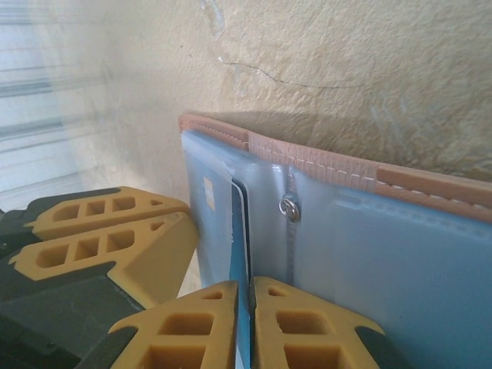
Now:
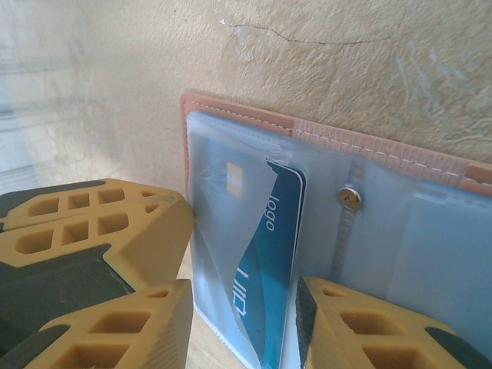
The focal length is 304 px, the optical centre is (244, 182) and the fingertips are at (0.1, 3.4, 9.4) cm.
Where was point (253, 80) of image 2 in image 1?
[248, 115]
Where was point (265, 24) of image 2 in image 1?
[255, 64]
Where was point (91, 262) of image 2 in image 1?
[97, 279]
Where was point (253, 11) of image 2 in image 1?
[244, 51]
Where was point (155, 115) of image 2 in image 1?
[170, 138]
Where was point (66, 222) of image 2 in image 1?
[81, 237]
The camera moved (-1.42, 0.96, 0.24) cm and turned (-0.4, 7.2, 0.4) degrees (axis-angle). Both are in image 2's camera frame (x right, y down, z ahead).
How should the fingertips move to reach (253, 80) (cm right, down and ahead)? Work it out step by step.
Same point in image 1: (248, 115)
Lens distortion: small
Without the rotation = (248, 115) rotated by (0.4, -7.2, -0.4) degrees = (209, 112)
Disparity in x = 209 - 253 = -44 px
Pixels from centre = 209 - 244 = -35 px
Depth = (focal length * move right - pixels from centre * move ahead) / disparity = (304 * (-1.42) - (-35) * 0.24) / (-44) = (-431.68 - (-8.4)) / (-44) = -423.28 / (-44) = 9.6 cm
Right of the camera = (x - centre x) * depth / focal length = (253 - 244) * 9.6 / 304 = 0.3 cm
Down from the camera = (y - centre y) * depth / focal length = (80 - 182) * 9.6 / 304 = -3.2 cm
From the fingertips = (right, down, depth) - fingertips = (0.3, -3.2, 9.6) - (0.1, 3.4, 9.4) = (0.2, -6.6, 0.2) cm
If I closed now, would that point be between the fingertips? no
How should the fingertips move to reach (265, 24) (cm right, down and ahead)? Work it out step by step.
Same point in image 1: (255, 64)
Lens distortion: small
Without the rotation = (255, 64) rotated by (0.4, -7.2, -0.4) degrees = (216, 61)
Disparity in x = 216 - 265 = -49 px
Pixels from centre = 216 - 244 = -28 px
Depth = (focal length * move right - pixels from centre * move ahead) / disparity = (304 * (-1.42) - (-28) * 0.24) / (-49) = (-431.68 - (-6.72)) / (-49) = -424.96 / (-49) = 8.7 cm
Right of the camera = (x - centre x) * depth / focal length = (265 - 244) * 8.7 / 304 = 0.6 cm
Down from the camera = (y - centre y) * depth / focal length = (24 - 182) * 8.7 / 304 = -4.5 cm
From the fingertips = (right, down, depth) - fingertips = (0.6, -4.5, 8.7) - (0.1, 3.4, 9.4) = (0.5, -7.9, -0.7) cm
If I closed now, would that point be between the fingertips? no
